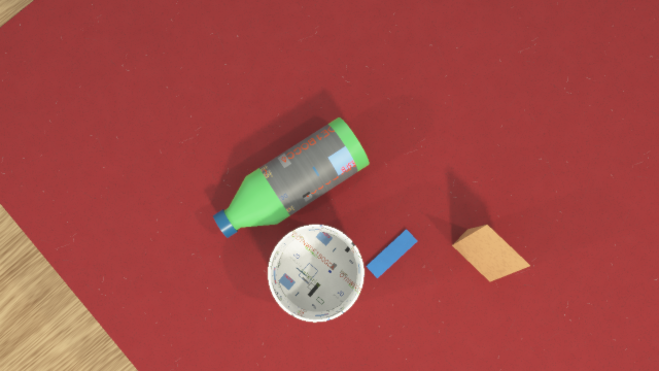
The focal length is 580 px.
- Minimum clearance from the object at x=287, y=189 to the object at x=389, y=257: 8.8 cm
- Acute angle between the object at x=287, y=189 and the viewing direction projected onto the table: 57°
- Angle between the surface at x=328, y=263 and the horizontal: 0°
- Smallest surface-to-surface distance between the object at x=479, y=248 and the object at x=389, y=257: 4.1 cm
